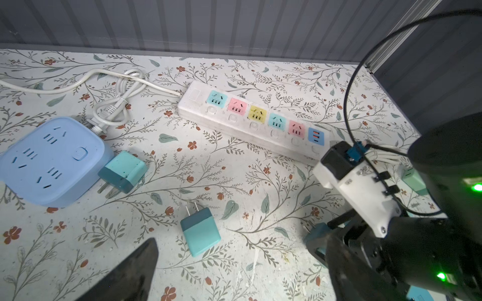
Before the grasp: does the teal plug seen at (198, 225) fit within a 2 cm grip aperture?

No

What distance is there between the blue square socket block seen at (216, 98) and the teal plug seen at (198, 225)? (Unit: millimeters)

216

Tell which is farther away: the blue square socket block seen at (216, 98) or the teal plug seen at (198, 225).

blue square socket block

